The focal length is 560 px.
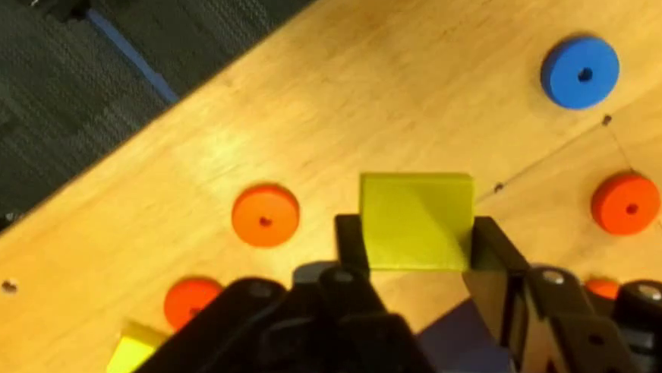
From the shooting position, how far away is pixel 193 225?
1.021ft

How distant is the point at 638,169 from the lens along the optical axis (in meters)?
0.322

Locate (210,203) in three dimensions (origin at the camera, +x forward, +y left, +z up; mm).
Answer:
(307, 67, -9)

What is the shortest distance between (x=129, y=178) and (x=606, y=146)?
26.3cm

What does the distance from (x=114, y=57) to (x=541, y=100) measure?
39.94 inches

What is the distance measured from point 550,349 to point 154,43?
1137mm

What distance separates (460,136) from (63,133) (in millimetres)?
1080

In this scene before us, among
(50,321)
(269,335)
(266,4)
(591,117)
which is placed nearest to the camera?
(269,335)

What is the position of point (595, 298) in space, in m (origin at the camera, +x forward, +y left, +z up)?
(0.127, -0.059, -0.025)

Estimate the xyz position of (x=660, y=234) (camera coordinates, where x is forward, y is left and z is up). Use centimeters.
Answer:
(34.0, -19.7, -2.9)

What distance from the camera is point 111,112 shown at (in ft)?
3.813

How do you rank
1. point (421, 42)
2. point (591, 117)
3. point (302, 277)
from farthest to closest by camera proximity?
point (591, 117) > point (421, 42) > point (302, 277)

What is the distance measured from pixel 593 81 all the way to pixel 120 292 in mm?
285

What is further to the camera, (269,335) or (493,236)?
(493,236)

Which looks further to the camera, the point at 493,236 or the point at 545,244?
the point at 545,244

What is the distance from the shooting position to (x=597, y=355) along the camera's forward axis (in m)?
0.094

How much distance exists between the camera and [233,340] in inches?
4.05

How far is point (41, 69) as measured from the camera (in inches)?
43.98

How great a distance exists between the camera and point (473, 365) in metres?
0.305

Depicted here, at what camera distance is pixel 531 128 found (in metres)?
0.306

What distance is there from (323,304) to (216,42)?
1084 mm

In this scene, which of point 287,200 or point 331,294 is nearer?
point 331,294

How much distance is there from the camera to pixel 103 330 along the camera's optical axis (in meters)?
0.333
